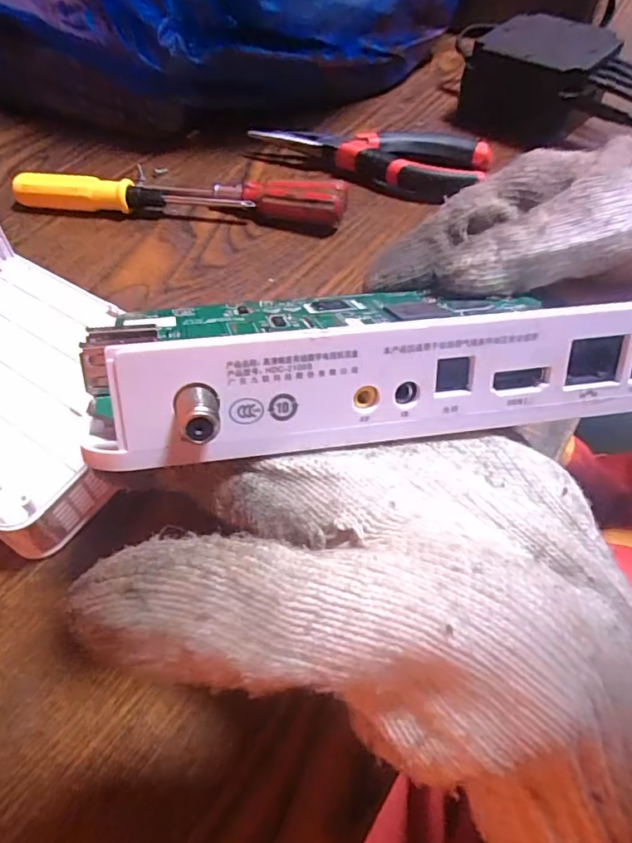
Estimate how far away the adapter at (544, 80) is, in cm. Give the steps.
Edges: (460, 82), (631, 82)
Actual size across the line of sight ≈ 11.9 cm
Size in the image = 631 - 460 = 171 px
Focal length ≈ 540 px
Depth = focal length · actual size / size in the image = 540 · 11.9 / 171 = 37.6 cm
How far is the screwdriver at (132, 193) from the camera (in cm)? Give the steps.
Edges: (12, 190), (253, 202)
Actual size across the line of sight ≈ 15.4 cm
Size in the image = √((253 - 12)² + (202 - 190)²) = 241 px
Depth = focal length · actual size / size in the image = 540 · 15.4 / 241 = 34.5 cm
